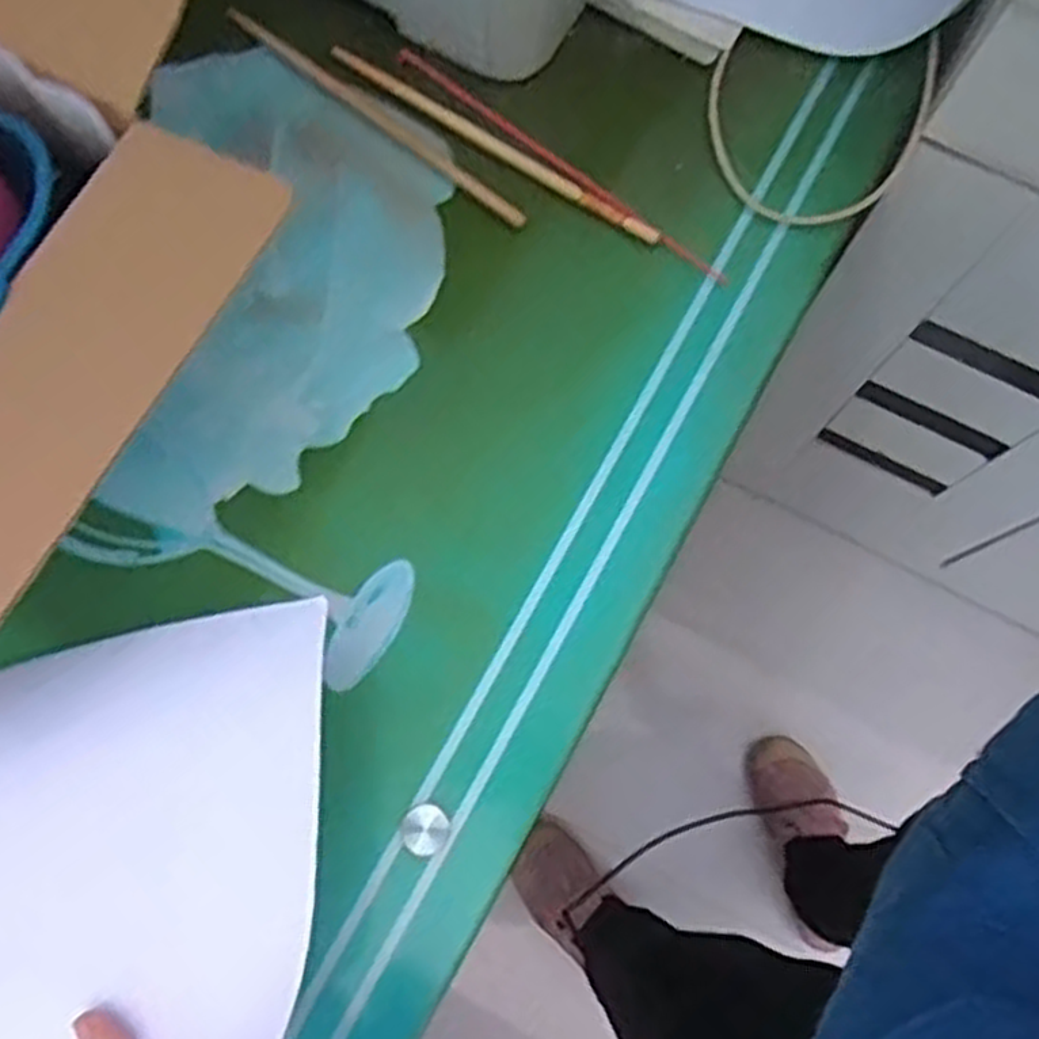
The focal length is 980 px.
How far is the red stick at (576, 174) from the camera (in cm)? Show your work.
Endpoints: (398, 50), (724, 281)
Physical size ≈ 24.6 cm
Apparent size = √((724 - 398)² + (281 - 50)²) = 400 px
Depth = focal length × physical size / apparent size = 980 × 24.6 / 400 = 60.3 cm
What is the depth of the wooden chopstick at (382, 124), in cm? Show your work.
Endpoints: (228, 8), (526, 223)
Physical size ≈ 22.6 cm
Apparent size = √((526 - 228)² + (223 - 8)²) = 367 px
Depth = focal length × physical size / apparent size = 980 × 22.6 / 367 = 60.3 cm
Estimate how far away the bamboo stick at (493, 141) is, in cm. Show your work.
Endpoints: (330, 50), (659, 243)
Physical size ≈ 23.4 cm
Apparent size = √((659 - 330)² + (243 - 50)²) = 381 px
Depth = focal length × physical size / apparent size = 980 × 23.4 / 381 = 60.2 cm
